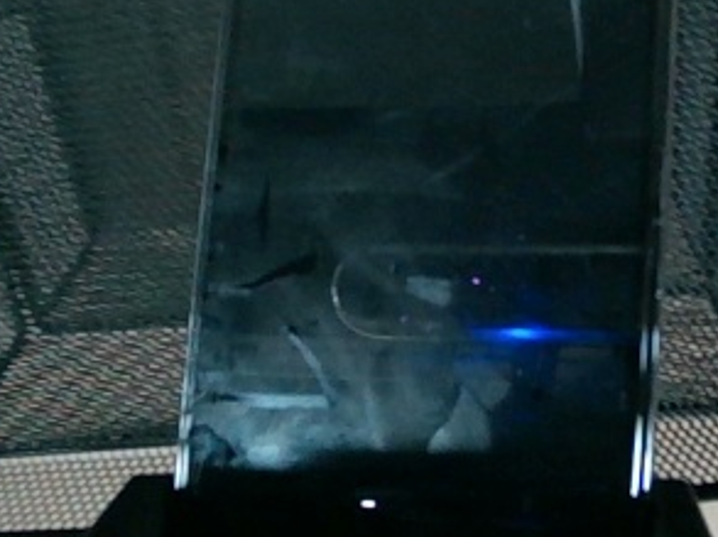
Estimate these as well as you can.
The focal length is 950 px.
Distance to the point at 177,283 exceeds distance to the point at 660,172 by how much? roughly 235 mm
